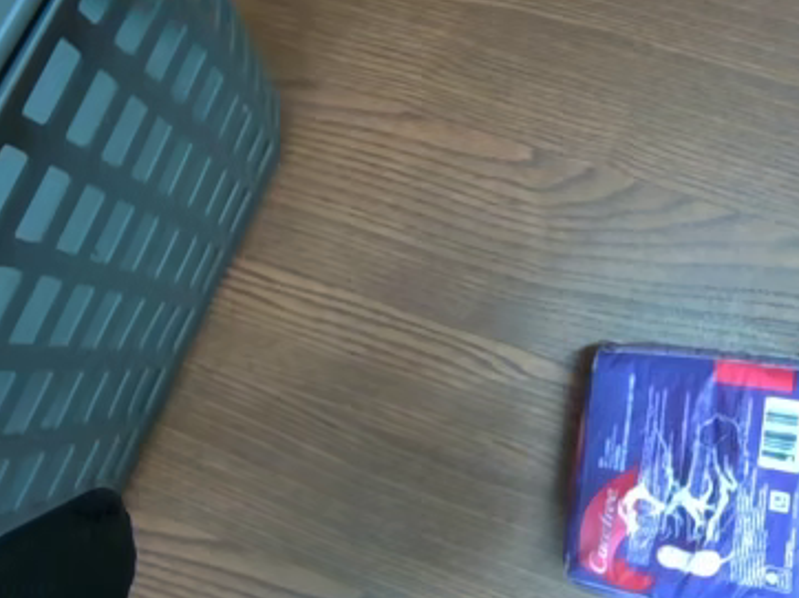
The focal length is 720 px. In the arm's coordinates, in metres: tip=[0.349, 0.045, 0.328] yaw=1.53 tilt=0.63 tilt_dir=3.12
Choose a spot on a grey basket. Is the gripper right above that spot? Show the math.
Grey basket: pixel (9, 261)
Spot straight below the gripper: (500, 434)
Gap right in the picture ≈ -0.160 m
Gap up in the picture ≈ 0.061 m
Picture right, in the arm's axes = (cos(yaw), sin(yaw)) = (cos(1.53), sin(1.53)) = (0.041, 0.999)
Picture up, in the arm's axes = (-sin(yaw), cos(yaw)) = (-0.999, 0.041)
Move = gap right × picture right + gap up × picture up = -0.160 × (0.041, 0.999) + 0.061 × (-0.999, 0.041) = (-0.067, -0.157) m
Goal = tip + move = (0.349, 0.045) + (-0.067, -0.157) = (0.282, -0.112) m
Distance to move = √((-0.067)² + (-0.157)²) = 0.171 m
Lined up (within 0.02 m)? 0.171 ≥ 0.02, so no
